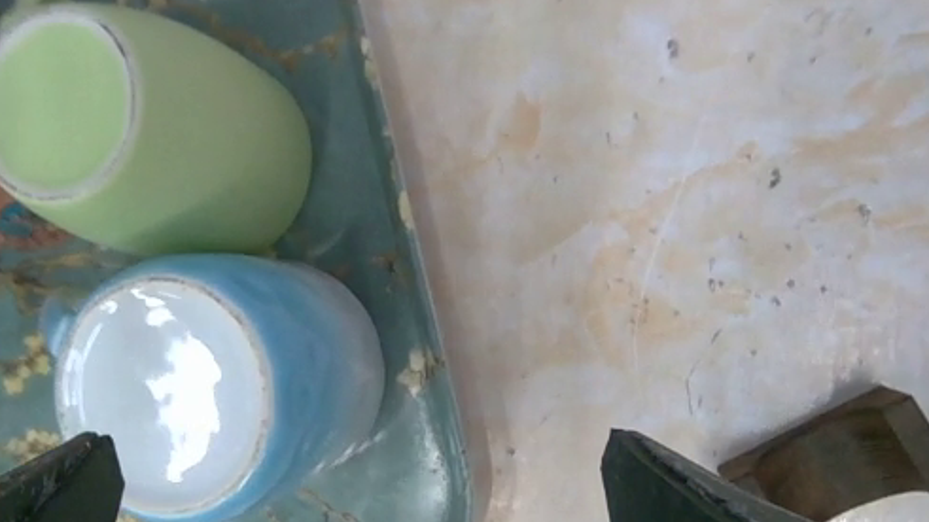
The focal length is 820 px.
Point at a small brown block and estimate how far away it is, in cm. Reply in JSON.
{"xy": [842, 452], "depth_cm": 25.9}
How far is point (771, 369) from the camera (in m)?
0.277
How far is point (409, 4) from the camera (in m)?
0.310
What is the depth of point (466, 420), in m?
0.309
